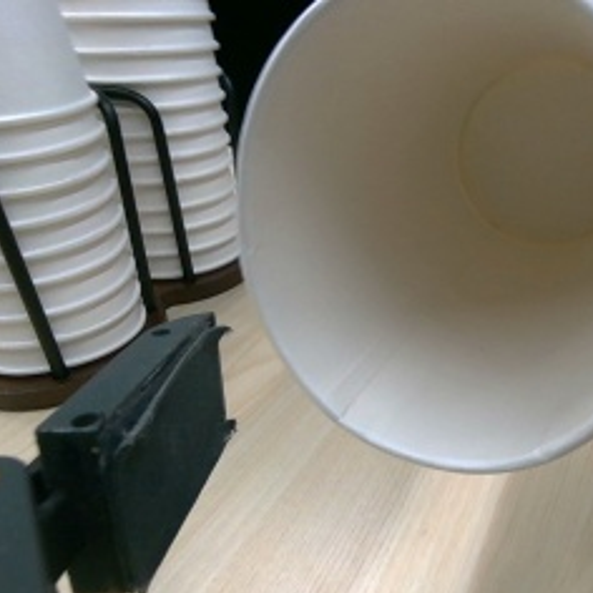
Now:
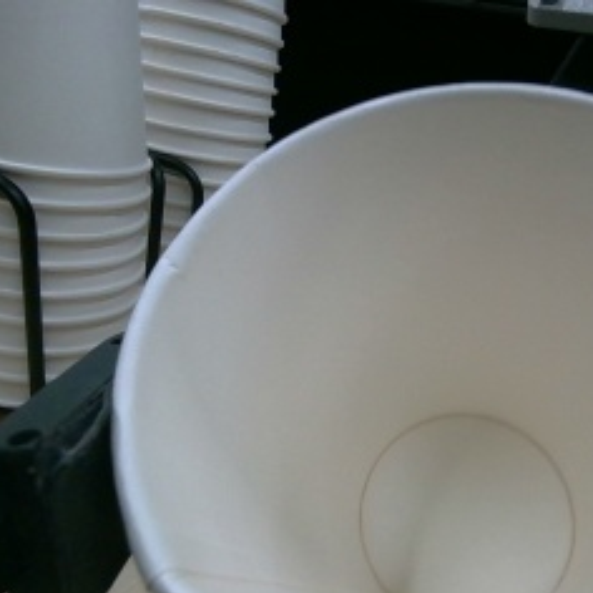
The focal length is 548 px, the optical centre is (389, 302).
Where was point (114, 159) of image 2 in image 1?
[53, 96]
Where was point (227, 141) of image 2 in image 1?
[172, 57]
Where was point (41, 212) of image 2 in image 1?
out of view
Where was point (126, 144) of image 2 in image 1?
[61, 77]
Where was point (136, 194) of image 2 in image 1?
[90, 131]
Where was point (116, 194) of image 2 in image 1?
[68, 134]
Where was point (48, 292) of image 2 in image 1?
[30, 252]
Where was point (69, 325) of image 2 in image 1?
[62, 281]
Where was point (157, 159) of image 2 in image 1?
[101, 92]
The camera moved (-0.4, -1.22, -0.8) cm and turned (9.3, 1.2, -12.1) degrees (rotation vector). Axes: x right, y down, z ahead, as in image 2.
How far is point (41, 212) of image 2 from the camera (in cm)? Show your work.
In image 1: out of view, so can't triangulate
Depth ≈ 22.7 cm
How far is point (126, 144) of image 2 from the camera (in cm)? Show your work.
In image 1: (61, 77)
Lens distortion: small
Corrected for the turn = (61, 77) rotated by (-9.3, -1.2, 12.1) degrees = (109, 112)
Disparity in y = 112 - 144 = -32 px
Pixels from centre = 112 - 302 = -190 px
Depth = (focal length · move down - pixels from centre · move ahead) / disparity = (548 · (-1.22) - (-190) · (-0.8)) / (-32) = (-668.56 - 152) / (-32) = -820.56 / (-32) = 25.6 cm
